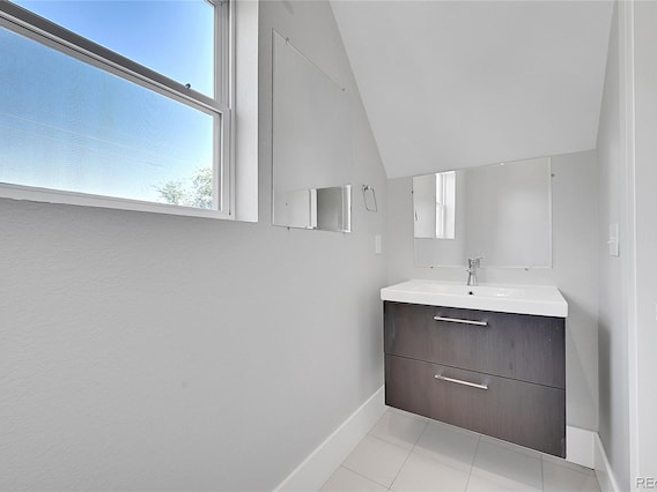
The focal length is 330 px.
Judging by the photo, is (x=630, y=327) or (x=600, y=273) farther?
(x=600, y=273)

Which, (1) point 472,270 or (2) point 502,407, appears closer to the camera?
(2) point 502,407

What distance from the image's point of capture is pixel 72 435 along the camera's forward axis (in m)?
0.81

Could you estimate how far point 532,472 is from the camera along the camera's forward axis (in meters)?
1.68

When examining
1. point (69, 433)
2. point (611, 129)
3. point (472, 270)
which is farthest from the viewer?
point (472, 270)

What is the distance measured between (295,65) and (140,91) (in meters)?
0.78

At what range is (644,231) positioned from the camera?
39.9 inches

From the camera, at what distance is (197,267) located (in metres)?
1.11

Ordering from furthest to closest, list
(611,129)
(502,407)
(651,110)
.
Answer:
(502,407) → (611,129) → (651,110)

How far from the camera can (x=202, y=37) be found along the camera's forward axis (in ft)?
4.20

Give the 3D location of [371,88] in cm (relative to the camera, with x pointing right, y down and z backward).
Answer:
(27, -98, -202)

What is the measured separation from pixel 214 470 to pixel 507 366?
1364mm

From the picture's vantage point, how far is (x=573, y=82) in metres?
1.58

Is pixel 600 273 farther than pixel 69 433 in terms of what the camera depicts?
Yes

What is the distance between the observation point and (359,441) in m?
1.99

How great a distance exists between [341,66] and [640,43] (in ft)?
4.40

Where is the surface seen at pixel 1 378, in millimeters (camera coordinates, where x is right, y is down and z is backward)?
(-682, 277, -712)

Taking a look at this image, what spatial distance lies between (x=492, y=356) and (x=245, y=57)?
70.5 inches

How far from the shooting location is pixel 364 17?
1.77m

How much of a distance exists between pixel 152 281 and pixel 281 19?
1268 millimetres

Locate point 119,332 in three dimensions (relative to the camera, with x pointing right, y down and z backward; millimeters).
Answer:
(-557, 230, -899)

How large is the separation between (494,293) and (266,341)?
1374 mm

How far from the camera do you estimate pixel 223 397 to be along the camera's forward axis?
1187mm
